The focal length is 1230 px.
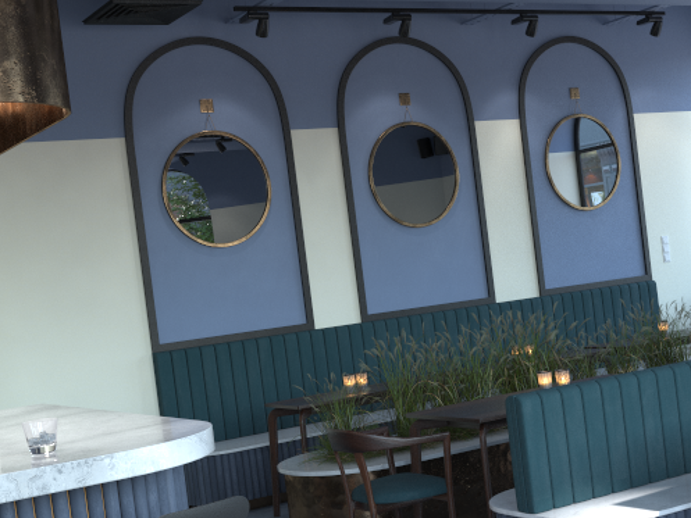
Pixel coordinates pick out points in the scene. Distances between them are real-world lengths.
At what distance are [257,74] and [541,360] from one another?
3104mm

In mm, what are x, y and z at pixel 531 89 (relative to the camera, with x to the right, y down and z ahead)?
(1608, -1461, 10616)

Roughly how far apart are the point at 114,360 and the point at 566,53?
486 centimetres

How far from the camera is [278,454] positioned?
8583mm

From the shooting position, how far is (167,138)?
896 cm

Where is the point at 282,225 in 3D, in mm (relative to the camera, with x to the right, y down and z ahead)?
(-468, -249, 9360)

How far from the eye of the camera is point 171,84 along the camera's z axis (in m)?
9.01

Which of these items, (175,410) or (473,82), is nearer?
(175,410)

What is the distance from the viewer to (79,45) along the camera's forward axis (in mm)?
8704

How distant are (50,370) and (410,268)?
2981 mm

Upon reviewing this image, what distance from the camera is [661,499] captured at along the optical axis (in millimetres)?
5051

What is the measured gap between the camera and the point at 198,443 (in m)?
3.89

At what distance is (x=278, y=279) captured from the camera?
30.6ft

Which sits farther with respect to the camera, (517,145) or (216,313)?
(517,145)

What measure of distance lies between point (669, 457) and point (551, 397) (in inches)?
28.7

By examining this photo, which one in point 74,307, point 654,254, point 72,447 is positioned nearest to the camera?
point 72,447

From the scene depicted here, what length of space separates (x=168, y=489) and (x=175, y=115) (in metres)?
5.26

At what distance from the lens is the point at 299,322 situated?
9372 mm

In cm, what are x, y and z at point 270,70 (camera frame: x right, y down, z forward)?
(-56, -142, 941)

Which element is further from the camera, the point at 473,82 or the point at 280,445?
the point at 473,82

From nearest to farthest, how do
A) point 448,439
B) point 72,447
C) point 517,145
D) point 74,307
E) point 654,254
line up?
1. point 72,447
2. point 448,439
3. point 74,307
4. point 517,145
5. point 654,254

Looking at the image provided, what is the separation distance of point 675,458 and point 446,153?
5.02 meters

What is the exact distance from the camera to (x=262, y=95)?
935cm
